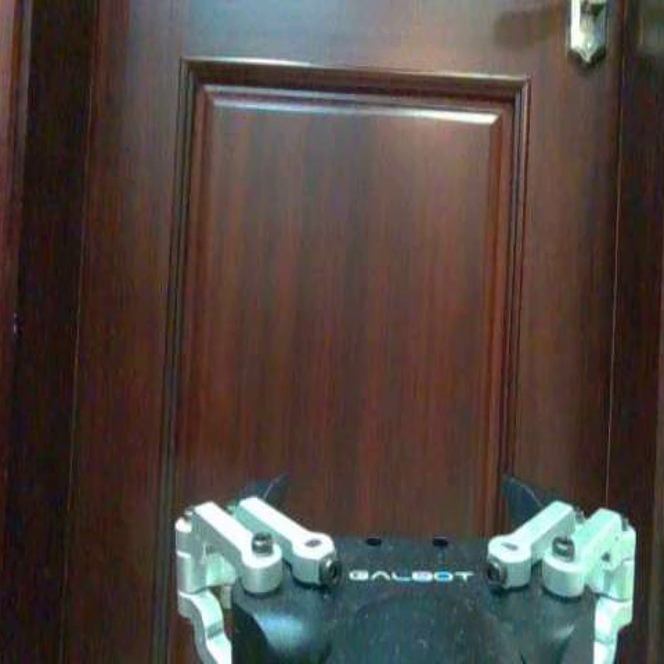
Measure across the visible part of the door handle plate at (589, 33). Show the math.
Actual span ≈ 4.7 cm
Edges: (567, 33), (606, 33)
Span in the image = 606 − 567 = 39 px
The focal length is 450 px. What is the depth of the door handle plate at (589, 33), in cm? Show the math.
Distance from the camera = focal length × actual span / span in the image = 450 × 4.7 / 39 = 54.2 cm
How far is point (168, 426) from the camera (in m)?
0.551
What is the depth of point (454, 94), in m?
0.563
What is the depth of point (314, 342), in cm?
55.6
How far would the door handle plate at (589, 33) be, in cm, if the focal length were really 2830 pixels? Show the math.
Distance from the camera = focal length × actual span / span in the image = 2830 × 4.7 / 39 = 341.1 cm
